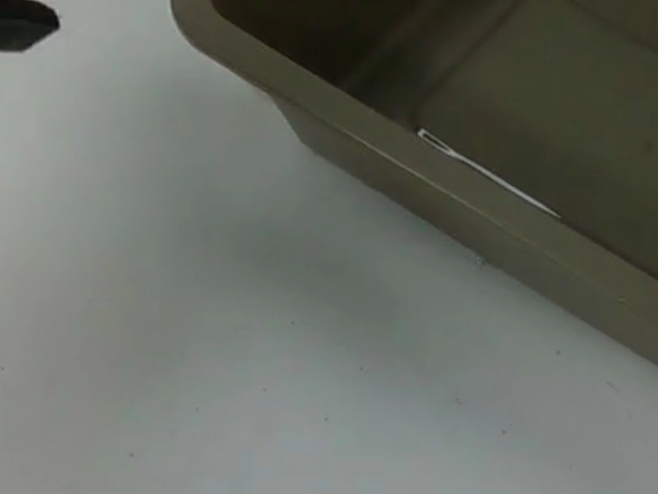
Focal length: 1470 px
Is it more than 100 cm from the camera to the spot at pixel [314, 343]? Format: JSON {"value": false}
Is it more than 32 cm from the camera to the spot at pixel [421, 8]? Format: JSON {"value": true}
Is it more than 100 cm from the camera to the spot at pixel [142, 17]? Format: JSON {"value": false}
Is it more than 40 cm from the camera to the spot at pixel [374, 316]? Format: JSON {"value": true}
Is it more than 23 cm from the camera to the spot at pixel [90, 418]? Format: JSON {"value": true}
